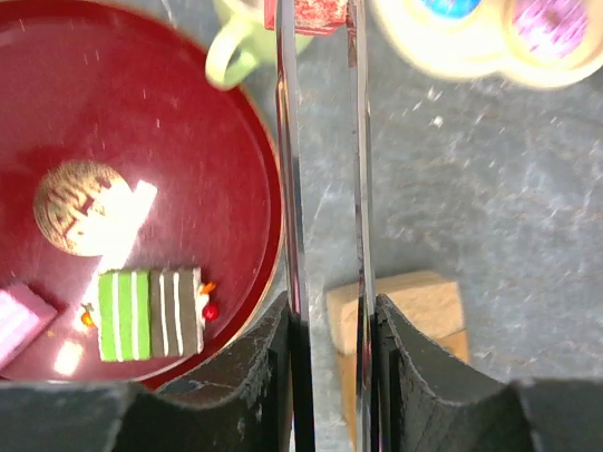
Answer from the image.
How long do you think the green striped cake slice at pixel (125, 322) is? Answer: Looks like 65 mm.
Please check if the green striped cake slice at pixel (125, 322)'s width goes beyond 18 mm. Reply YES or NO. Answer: YES
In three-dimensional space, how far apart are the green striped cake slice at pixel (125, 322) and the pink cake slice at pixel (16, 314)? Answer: It comes to 71 mm.
